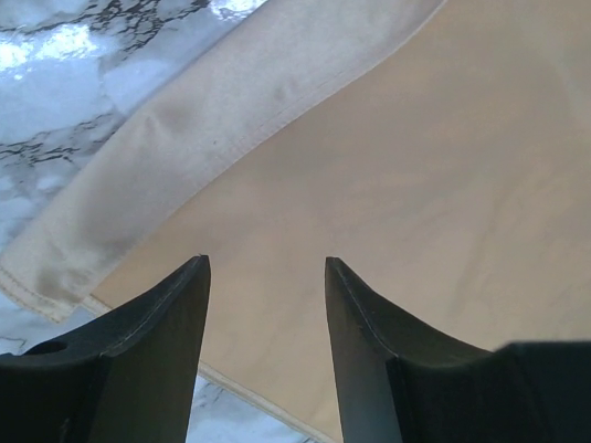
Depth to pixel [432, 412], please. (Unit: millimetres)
Approx. 53 mm
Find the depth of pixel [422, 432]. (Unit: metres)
Approx. 0.057 m
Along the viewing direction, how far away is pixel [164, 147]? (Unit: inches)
Approx. 7.4 in
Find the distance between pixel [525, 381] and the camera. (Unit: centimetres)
Approx. 3.4 cm
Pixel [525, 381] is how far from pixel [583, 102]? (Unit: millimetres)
Approx. 277 mm
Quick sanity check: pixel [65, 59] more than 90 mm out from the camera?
Yes
